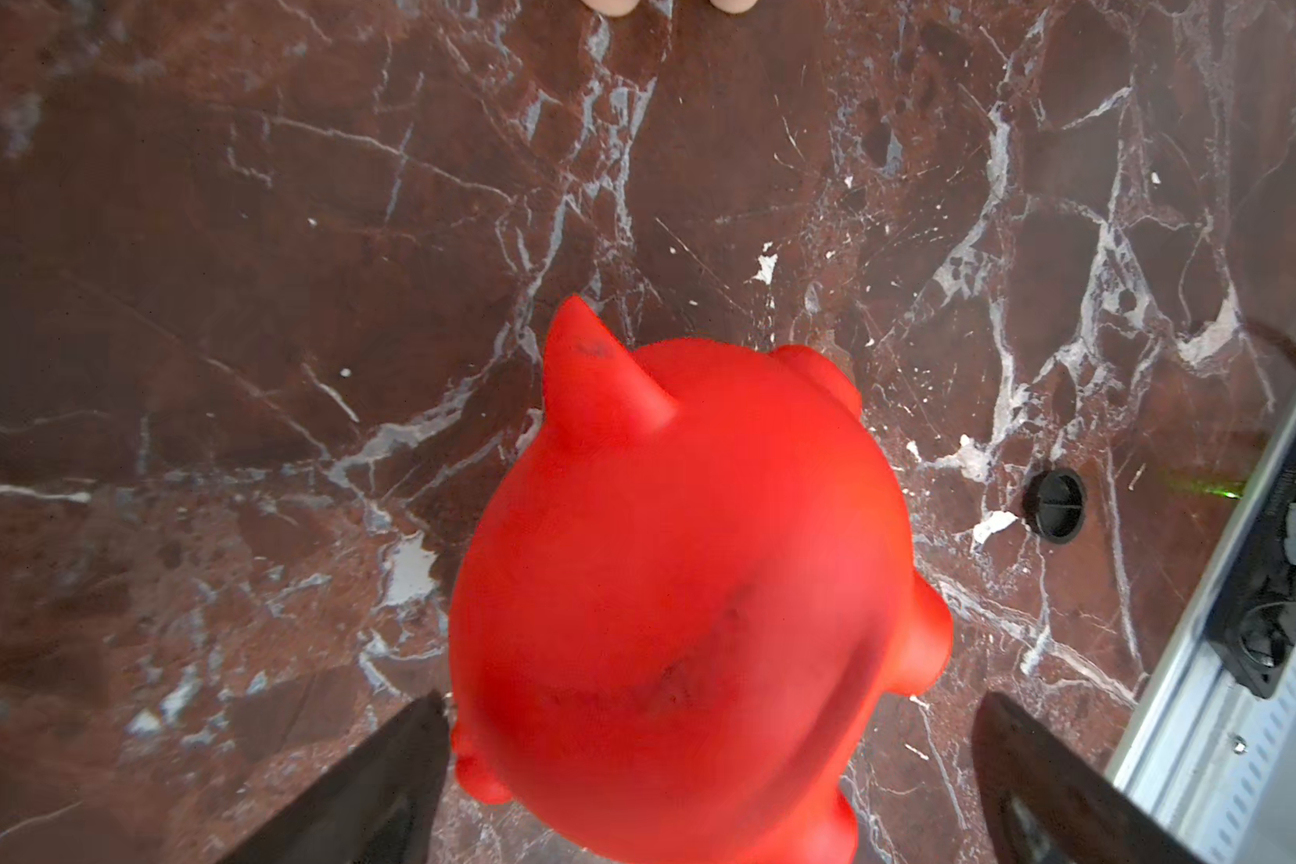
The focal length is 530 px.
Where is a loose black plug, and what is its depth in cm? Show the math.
Pixel: (1056, 503)
Endpoints: (1052, 542), (1055, 467)
Apparent size = √((1055 − 1052)² + (542 − 467)²) = 75 px
Actual size ≈ 3.5 cm
Depth = focal length × actual size / apparent size = 530 × 3.5 / 75 = 24.7 cm
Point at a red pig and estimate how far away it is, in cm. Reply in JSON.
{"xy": [692, 566], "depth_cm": 9.5}
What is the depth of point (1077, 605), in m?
0.27
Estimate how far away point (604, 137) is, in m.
0.18
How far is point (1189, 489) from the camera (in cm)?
30.3
